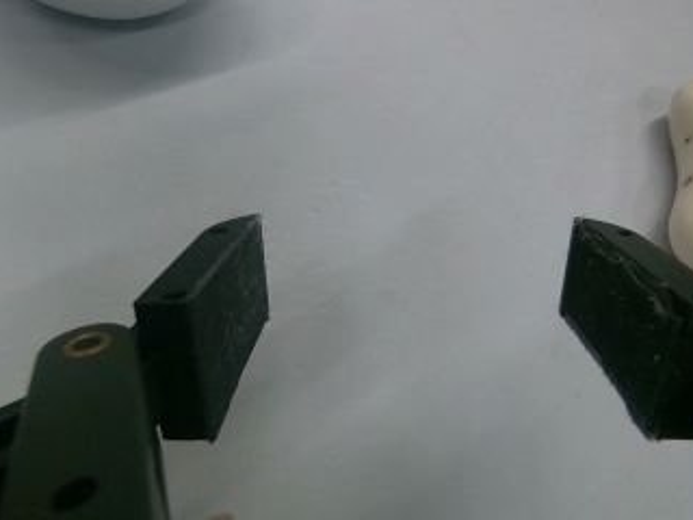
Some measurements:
The distance separating the surface at (x=22, y=135) and the surface at (x=425, y=300) is roughly 5.1 inches.
The surface at (x=551, y=61) and the surface at (x=85, y=183) are 7.4 inches apart.
The picture puts the surface at (x=425, y=300) at a depth of 5.7 inches.
In this image, the surface at (x=681, y=178) is behind the surface at (x=176, y=276) by roughly 3.5 inches.
